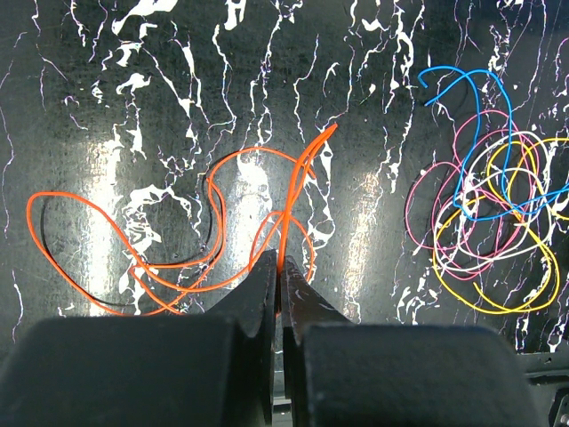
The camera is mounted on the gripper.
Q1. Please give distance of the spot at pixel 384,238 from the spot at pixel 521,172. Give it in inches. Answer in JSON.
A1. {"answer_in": 6.6}

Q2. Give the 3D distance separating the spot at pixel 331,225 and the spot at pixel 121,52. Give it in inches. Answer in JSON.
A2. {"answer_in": 7.9}

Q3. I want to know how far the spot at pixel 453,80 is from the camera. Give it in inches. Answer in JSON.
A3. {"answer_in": 12.1}

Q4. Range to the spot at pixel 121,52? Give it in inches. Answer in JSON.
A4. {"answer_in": 8.9}

